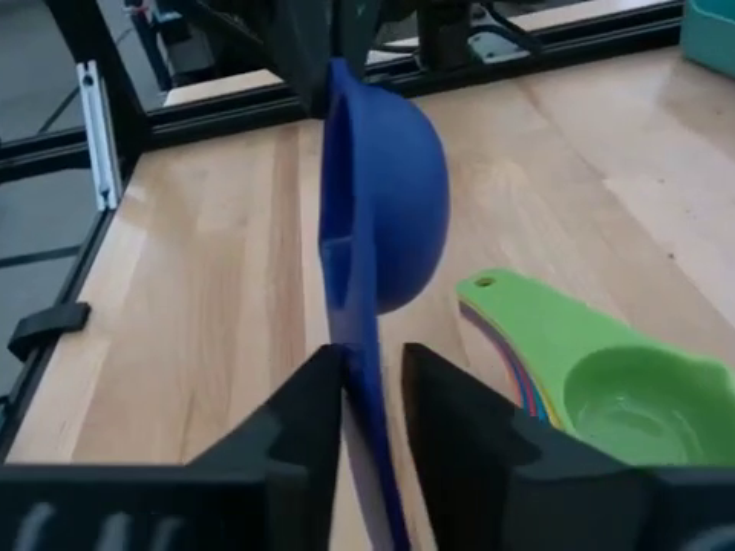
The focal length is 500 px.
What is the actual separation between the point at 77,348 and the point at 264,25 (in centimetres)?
28.8

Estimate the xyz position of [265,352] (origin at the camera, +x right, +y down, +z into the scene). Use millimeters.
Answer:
(-64, 48, 303)

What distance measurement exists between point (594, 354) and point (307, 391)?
0.16m

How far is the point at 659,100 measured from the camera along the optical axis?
45.3 centimetres

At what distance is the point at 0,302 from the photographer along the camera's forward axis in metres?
1.69

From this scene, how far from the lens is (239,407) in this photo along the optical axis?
275 mm

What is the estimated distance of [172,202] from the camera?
17.69 inches

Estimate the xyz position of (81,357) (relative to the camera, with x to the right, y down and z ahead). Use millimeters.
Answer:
(-195, 56, 320)

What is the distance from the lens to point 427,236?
0.11 meters

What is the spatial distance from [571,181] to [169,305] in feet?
1.03

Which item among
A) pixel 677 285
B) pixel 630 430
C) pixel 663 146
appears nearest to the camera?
pixel 630 430

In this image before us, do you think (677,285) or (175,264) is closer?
(677,285)

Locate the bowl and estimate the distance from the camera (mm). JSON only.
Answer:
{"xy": [398, 182], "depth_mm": 105}

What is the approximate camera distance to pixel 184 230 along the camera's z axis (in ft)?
1.35

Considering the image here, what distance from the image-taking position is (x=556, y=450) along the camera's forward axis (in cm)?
6.3

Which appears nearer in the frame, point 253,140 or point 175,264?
point 175,264

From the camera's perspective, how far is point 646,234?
13.23 inches

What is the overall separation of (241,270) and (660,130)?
0.35 m
